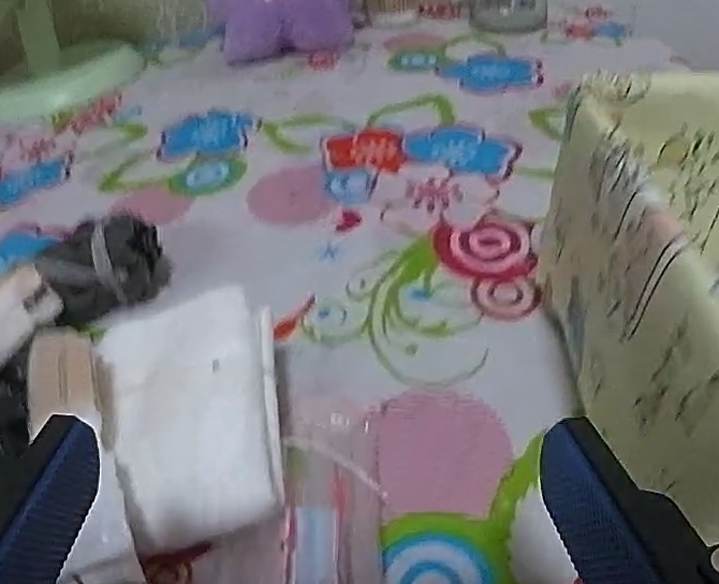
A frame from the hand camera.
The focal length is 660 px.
<question>How far into the scene is the surface at (169, 548), counting from the camera? (Unit: meters)</question>
<answer>0.169</answer>
<question>How far into the scene is the white folded cloth @ (195, 406), counting from the camera? (Unit: meters)</question>
<answer>0.189</answer>
<question>How far into the scene is the yellow fabric box @ (668, 288), counting from the camera? (Unit: meters)</question>
<answer>0.129</answer>
<question>How far into the scene is the surface at (260, 583), counting from the camera? (Unit: meters)</question>
<answer>0.164</answer>
<question>How far into the scene is the surface at (578, 162), counting from the camera? (Unit: meters)</question>
<answer>0.194</answer>
<question>How far into the scene is the surface at (458, 393), counting from the camera? (Unit: meters)</question>
<answer>0.235</answer>
<question>Which is more close to camera, the surface at (151, 12) or the surface at (426, 54)?</question>
<answer>surface at (426, 54)</answer>
